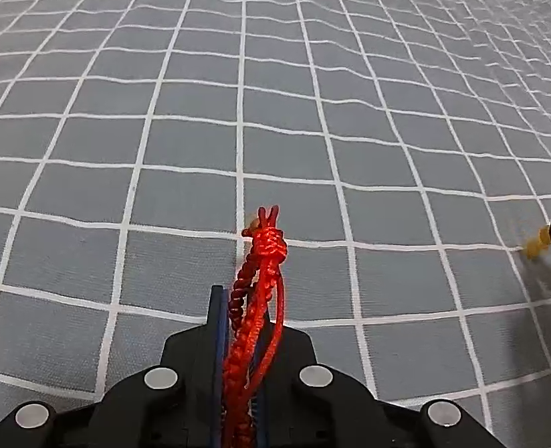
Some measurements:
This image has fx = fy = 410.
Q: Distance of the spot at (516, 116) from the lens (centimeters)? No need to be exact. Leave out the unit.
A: 30
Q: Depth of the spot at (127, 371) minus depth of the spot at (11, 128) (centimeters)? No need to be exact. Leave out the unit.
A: -6
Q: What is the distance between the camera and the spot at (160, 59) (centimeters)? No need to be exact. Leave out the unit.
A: 25
